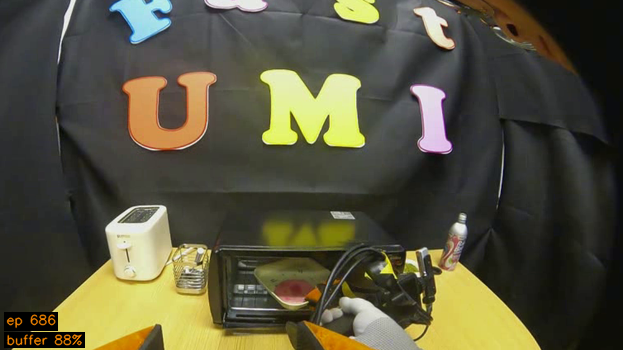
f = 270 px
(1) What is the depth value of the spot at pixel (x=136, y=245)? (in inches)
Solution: That's 17.3 in.
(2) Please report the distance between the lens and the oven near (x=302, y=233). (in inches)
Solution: I'd estimate 17.4 in.
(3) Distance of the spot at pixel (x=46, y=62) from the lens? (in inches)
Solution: Somewhere near 17.7 in.
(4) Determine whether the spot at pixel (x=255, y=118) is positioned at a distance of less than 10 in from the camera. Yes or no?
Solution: no
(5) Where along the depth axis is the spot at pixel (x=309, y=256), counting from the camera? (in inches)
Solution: Somewhere near 14.6 in.
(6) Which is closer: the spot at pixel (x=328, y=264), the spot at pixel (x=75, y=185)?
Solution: The nearer one is the spot at pixel (x=328, y=264).
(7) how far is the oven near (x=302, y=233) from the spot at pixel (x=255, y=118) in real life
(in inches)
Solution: The distance is about 18.0 in.
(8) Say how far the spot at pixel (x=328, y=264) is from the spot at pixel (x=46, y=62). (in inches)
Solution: Around 40.5 in.
